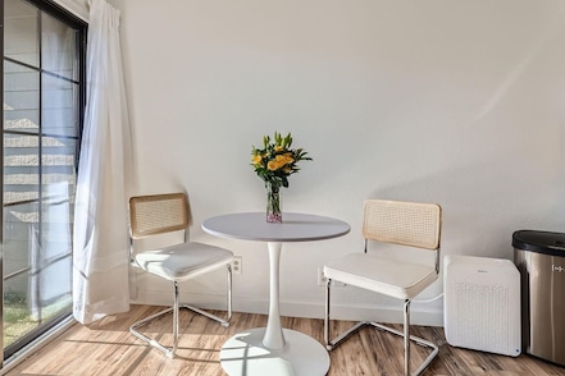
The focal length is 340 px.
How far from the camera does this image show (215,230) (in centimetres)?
175

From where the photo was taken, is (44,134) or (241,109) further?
(241,109)

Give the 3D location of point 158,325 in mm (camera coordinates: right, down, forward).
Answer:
(-848, 917, 2335)

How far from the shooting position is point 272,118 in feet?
7.96

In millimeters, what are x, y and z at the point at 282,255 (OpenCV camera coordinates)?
(-15, 468, 2521)

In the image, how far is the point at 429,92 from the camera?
2374mm

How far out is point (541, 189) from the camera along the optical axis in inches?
94.7

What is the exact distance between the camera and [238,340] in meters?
2.12

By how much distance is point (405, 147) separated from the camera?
2415 millimetres

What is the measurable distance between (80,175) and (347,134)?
72.3 inches

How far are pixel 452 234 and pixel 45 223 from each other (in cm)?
266

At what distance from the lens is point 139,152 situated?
99.0 inches

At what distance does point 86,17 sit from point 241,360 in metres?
2.43

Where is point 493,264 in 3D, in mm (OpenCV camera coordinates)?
(1221, 432, 2200)

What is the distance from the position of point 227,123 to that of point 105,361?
164 cm

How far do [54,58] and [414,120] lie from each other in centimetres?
245

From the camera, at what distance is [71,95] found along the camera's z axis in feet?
7.48

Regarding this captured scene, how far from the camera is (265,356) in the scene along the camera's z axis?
197cm

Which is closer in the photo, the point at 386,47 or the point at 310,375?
the point at 310,375

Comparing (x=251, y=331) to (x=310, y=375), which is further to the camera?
(x=251, y=331)

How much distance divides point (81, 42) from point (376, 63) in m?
2.12
